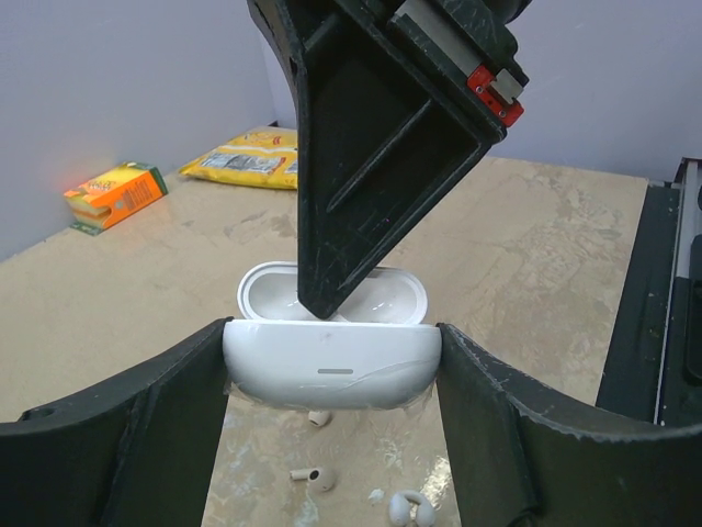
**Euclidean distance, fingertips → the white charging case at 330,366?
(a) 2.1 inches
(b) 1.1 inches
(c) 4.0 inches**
b

